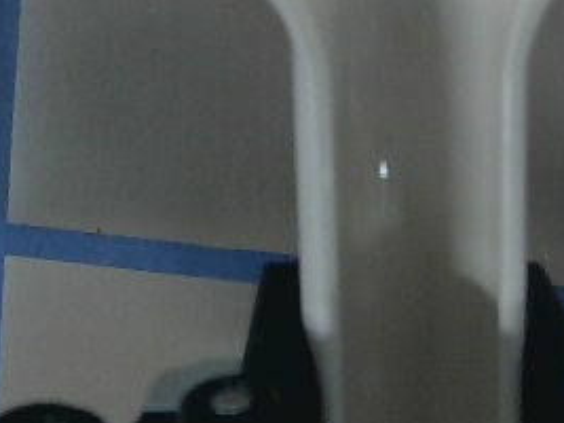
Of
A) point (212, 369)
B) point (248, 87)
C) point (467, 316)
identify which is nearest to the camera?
point (212, 369)

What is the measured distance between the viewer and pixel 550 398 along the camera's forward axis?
0.119m

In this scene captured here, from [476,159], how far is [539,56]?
14.6cm

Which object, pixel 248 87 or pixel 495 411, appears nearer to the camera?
pixel 495 411

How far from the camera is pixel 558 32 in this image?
0.903 feet

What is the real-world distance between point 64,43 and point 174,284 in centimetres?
8.0

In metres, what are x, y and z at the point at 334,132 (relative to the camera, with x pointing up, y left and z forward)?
(0.011, -0.008, 0.141)

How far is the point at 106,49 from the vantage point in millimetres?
294

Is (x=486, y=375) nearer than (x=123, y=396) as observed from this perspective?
Yes

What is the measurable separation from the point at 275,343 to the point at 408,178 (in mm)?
35

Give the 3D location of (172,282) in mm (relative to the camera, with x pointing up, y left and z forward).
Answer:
(-21, 32, 295)

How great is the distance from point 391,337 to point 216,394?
0.141ft

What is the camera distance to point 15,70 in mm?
296

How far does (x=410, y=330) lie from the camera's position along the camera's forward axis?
5.82 inches

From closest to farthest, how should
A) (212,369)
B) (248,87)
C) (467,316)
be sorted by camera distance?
(212,369) < (467,316) < (248,87)

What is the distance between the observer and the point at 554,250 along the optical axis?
280 mm

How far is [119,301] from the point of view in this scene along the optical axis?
0.298 metres

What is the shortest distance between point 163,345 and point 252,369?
0.180 meters

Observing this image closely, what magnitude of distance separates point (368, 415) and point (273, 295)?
2.3 centimetres

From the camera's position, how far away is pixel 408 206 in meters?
0.147

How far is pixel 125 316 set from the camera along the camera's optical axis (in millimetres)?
298

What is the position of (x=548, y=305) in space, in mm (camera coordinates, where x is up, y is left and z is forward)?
(-13, -37, 135)
